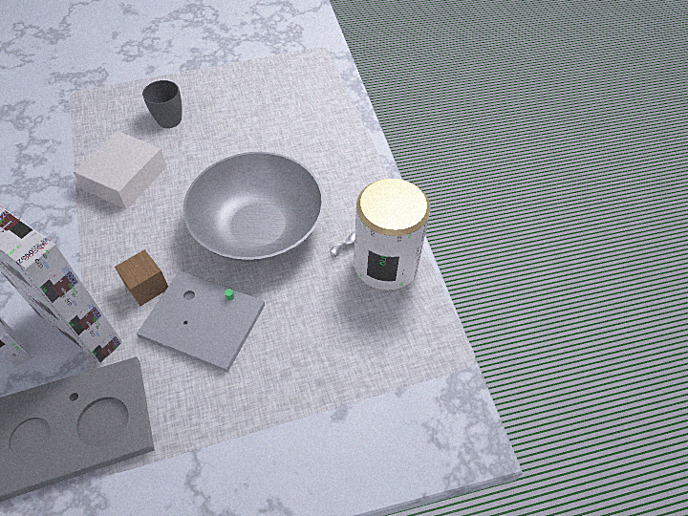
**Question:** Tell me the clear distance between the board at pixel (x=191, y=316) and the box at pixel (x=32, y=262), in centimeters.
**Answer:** 1.6

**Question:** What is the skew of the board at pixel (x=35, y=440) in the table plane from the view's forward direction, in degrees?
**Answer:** 70

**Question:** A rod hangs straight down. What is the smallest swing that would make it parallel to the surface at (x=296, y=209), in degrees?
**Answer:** 56

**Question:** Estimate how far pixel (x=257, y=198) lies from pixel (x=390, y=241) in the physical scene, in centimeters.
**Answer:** 22.1

